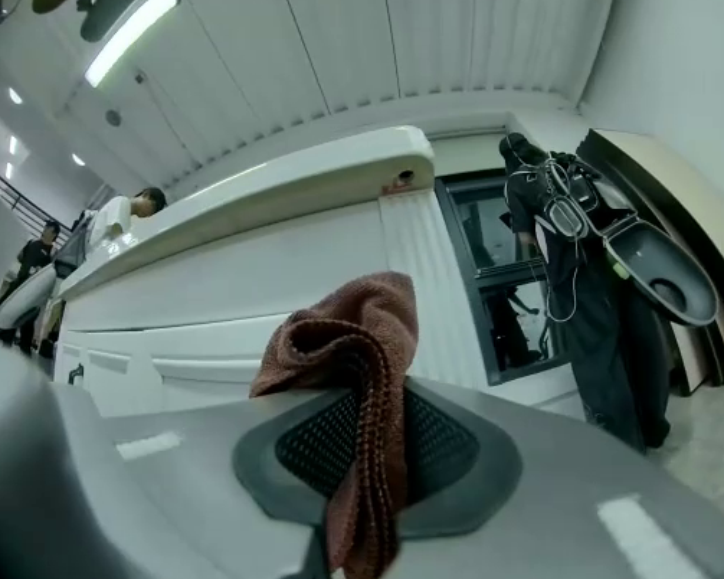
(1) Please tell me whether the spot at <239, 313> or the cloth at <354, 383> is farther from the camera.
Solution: It would be the spot at <239, 313>.
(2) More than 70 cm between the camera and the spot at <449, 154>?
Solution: yes
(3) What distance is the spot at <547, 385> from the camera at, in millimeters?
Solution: Estimated at 849 mm.
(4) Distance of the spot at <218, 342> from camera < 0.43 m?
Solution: yes
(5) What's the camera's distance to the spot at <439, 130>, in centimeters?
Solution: About 166.0 cm.
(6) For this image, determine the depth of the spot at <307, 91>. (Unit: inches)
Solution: Looks like 62.9 in.
